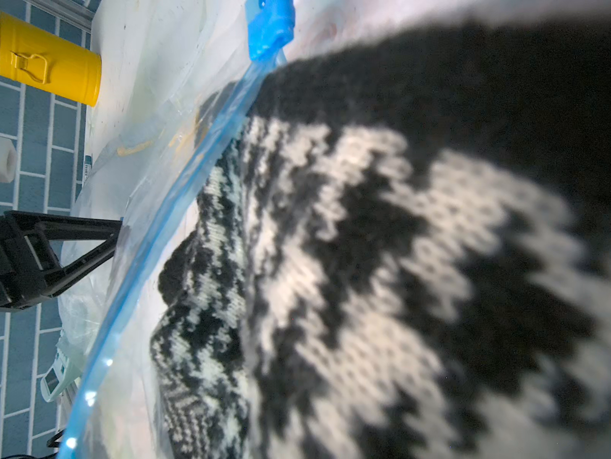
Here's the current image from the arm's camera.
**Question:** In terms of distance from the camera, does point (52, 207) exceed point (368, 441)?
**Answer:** yes

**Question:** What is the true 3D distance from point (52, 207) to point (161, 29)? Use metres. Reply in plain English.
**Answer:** It's about 0.513 m.

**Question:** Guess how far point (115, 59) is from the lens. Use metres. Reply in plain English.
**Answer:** Approximately 0.438 m.

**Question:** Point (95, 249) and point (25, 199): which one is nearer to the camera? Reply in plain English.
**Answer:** Point (95, 249) is closer.

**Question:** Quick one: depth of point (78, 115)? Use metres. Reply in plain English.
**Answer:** Approximately 0.627 m.

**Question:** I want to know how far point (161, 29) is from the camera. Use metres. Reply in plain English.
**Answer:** I'd estimate 0.309 m.

